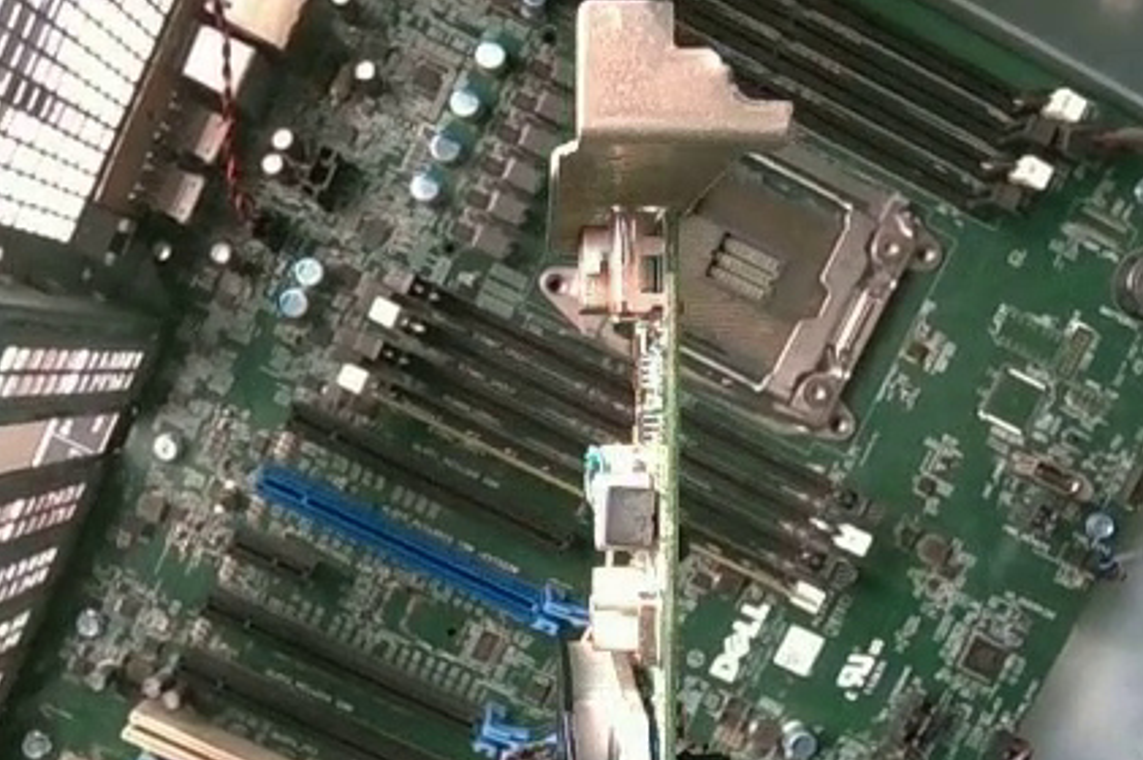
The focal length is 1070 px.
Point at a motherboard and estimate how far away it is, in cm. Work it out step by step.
Location: (957, 327)
Edge pixels: (141, 230), (1065, 638)
Apparent span = √((1065 - 141)² + (638 - 230)²) = 1010 px
Physical span ≈ 29.9 cm
Distance from the camera = focal length · physical span / apparent span = 1070 · 29.9 / 1010 = 31.7 cm
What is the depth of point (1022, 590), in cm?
32.7
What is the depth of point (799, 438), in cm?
31.9
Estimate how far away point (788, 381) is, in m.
0.314
